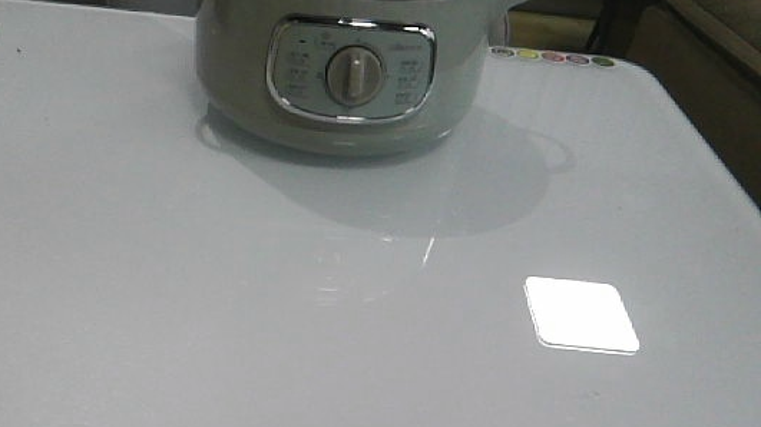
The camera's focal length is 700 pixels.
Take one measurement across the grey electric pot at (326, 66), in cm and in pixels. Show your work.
Actual size ≈ 22.8 cm
Edge pixels: (197, 66), (480, 66)
Size in the image = 480 − 197 = 283 px
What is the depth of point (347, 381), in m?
0.392
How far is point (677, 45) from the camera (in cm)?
143.2
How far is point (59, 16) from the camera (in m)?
0.761
